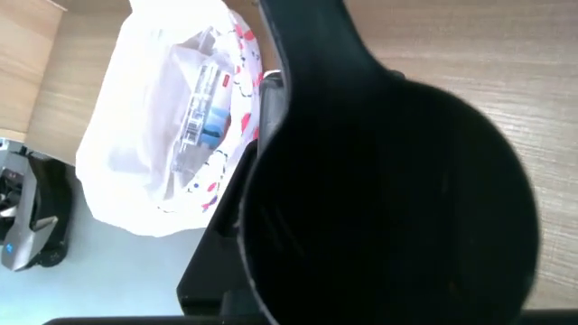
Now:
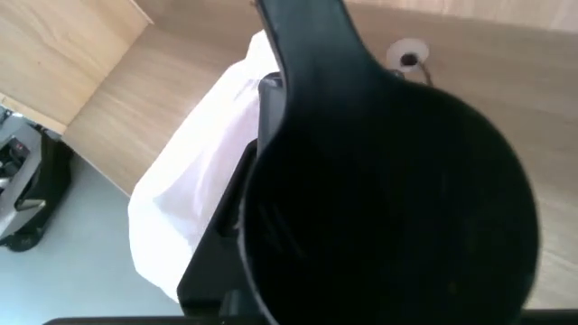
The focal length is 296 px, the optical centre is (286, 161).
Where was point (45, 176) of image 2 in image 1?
[47, 195]
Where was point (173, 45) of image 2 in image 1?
[93, 27]
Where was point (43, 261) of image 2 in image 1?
[75, 267]
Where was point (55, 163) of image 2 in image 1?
[50, 180]
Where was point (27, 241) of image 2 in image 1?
[55, 256]
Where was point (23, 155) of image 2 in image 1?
[19, 182]
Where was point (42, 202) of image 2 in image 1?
[54, 218]
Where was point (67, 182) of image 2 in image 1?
[69, 195]
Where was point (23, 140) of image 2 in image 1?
[13, 168]
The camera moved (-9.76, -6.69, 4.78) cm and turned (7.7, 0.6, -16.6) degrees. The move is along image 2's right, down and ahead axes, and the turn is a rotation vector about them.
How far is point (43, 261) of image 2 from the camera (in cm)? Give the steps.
In image 1: (75, 267)
Lens distortion: small
With the camera's turn undone = (75, 267) rotated by (-7.7, -0.6, 16.6) degrees = (32, 244)
Parallax in y = 244 - 261 = -17 px
Pixels from centre = 244 - 161 = 83 px
Depth = (focal length * move down - pixels from centre * move ahead) / parallax = (296 * (-6.69) - 83 * 4.78) / (-17) = (-1980.24 - 396.74) / (-17) = -2376.98 / (-17) = 139.8 cm
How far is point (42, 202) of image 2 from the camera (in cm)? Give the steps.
In image 1: (54, 218)
Lens distortion: small
With the camera's turn undone = (54, 218) rotated by (-7.7, -0.6, 16.6) degrees = (32, 188)
Parallax in y = 188 - 202 = -14 px
Pixels from centre = 188 - 161 = 27 px
Depth = (focal length * move down - pixels from centre * move ahead) / parallax = (296 * (-6.69) - 27 * 4.78) / (-14) = (-1980.24 - 129.06) / (-14) = -2109.3 / (-14) = 150.7 cm
